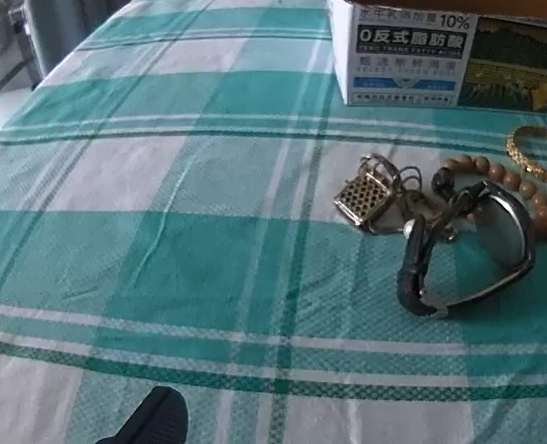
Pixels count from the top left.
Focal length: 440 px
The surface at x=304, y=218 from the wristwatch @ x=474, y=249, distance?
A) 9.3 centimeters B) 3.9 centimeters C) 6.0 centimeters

A) 9.3 centimeters

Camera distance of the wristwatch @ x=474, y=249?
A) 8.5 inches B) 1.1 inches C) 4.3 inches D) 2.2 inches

A) 8.5 inches

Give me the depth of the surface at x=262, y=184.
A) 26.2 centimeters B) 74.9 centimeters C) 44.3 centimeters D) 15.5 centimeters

A) 26.2 centimeters

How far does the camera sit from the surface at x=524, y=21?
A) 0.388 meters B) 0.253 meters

B) 0.253 meters

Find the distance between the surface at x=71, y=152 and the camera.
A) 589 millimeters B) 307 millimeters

B) 307 millimeters

